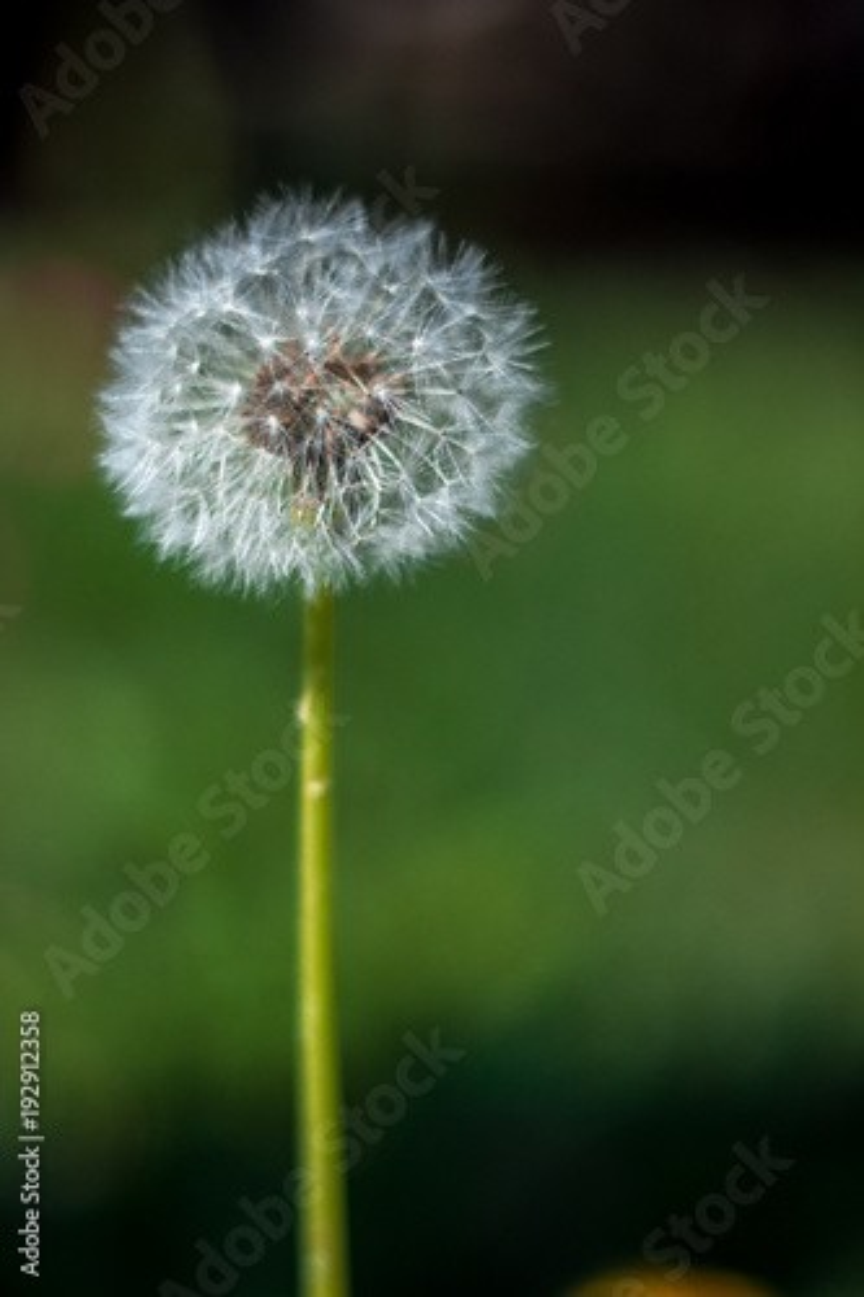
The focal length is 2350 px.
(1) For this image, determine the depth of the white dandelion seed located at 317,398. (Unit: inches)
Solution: Looks like 9.0 in.
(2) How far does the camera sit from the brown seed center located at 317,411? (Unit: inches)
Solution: Somewhere near 9.0 in.
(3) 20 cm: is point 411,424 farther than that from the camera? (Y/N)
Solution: Y.
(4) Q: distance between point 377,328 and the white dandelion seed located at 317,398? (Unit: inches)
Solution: Looks like 0.6 in.
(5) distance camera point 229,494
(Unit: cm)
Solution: Depth: 24.3 cm.
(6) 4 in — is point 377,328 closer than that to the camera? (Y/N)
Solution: N.
